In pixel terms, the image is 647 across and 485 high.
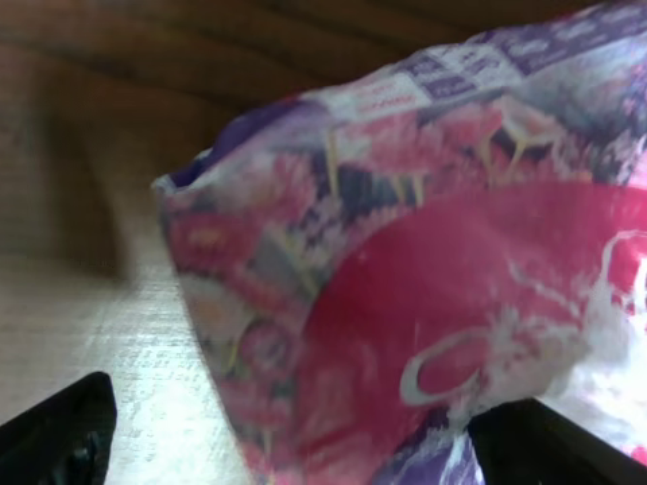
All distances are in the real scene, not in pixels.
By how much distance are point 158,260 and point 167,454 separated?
0.063m

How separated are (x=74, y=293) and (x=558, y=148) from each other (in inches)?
4.44

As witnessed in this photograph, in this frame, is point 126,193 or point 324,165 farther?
point 126,193

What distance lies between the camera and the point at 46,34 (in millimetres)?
93

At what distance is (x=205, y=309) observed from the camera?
72 mm

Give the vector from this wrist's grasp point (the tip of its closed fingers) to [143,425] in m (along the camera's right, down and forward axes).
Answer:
(-0.045, 0.020, 0.031)

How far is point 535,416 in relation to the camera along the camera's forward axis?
0.075 meters

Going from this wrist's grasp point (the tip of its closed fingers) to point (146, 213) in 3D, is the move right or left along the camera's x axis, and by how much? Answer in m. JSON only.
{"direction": "left", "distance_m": 0.037}

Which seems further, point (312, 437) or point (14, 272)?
point (14, 272)

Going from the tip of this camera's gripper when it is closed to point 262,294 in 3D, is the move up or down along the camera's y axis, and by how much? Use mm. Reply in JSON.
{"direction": "up", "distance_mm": 26}

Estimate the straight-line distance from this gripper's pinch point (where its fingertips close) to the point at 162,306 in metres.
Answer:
0.046

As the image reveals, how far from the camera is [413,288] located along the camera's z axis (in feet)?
0.231

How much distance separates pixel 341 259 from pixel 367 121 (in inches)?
0.86

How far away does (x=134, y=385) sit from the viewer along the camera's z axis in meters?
0.122

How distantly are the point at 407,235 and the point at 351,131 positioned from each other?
18mm

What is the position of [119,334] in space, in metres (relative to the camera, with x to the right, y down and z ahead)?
(-0.056, 0.025, 0.116)

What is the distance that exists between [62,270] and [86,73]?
4.9 centimetres

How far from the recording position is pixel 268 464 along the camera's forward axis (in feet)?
0.267

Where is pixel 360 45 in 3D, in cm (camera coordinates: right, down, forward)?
(0.9, -5.1, 11.4)

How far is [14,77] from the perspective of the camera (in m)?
0.093

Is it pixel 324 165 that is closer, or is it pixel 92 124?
pixel 324 165

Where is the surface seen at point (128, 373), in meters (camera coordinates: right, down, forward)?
(-0.056, 0.037, 0.120)

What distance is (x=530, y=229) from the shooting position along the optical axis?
0.073 m

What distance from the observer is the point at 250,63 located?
107 millimetres

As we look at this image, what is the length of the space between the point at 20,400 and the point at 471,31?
0.160 meters
